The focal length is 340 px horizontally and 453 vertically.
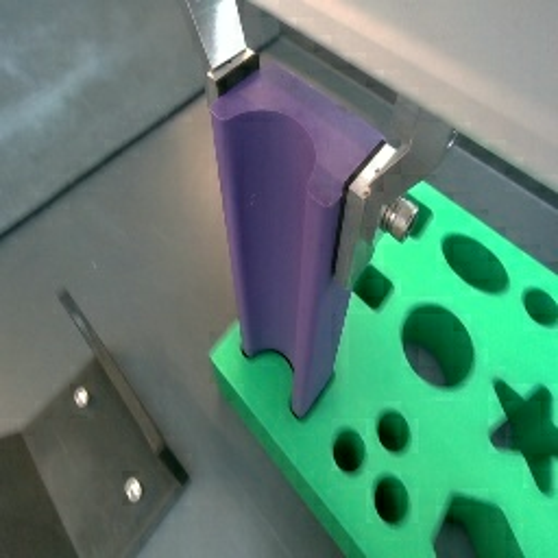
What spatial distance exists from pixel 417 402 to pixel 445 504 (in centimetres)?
4.7

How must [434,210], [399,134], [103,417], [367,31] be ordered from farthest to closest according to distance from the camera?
[434,210] → [103,417] → [399,134] → [367,31]

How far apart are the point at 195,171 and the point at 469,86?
1.201 ft

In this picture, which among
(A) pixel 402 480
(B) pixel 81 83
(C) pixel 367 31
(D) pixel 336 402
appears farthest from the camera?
(B) pixel 81 83

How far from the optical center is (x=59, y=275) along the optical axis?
13.27 inches

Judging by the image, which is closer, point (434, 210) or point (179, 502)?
point (179, 502)

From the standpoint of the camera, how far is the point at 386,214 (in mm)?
110

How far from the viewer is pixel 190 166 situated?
404 millimetres

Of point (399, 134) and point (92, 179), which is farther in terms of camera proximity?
point (92, 179)

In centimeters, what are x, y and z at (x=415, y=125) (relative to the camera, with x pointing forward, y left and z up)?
(8.8, -3.7, 3.0)

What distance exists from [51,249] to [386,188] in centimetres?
36.4

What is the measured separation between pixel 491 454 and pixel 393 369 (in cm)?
6.9

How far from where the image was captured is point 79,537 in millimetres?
231

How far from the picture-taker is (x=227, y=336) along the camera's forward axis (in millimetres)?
250

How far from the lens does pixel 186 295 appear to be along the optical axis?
1.065 feet

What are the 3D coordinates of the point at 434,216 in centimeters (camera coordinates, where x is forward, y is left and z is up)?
(29.8, -14.3, 4.1)

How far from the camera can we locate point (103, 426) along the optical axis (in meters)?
0.264

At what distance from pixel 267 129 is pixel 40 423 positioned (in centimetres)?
26.0

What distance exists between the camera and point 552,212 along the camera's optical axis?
14.39 inches

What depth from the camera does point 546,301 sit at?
0.873ft

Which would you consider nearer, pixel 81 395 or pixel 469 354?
pixel 469 354

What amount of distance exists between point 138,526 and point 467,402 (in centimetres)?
23.4

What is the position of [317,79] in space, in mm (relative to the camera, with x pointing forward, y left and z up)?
(482, -63, 213)
